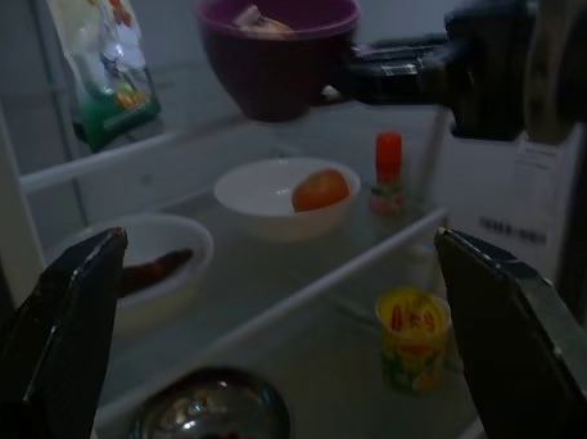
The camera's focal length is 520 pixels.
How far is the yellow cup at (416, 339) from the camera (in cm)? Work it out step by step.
Physical size ≈ 6.4 cm
Edge pixels: (383, 339), (447, 339)
Size in the image = 447 − 383 = 64 px
Depth = focal length × physical size ÷ size in the image = 520 × 6.4 ÷ 64 = 52.0 cm
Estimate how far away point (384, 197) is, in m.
0.552
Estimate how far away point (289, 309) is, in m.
0.440
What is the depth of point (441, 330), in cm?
52.6
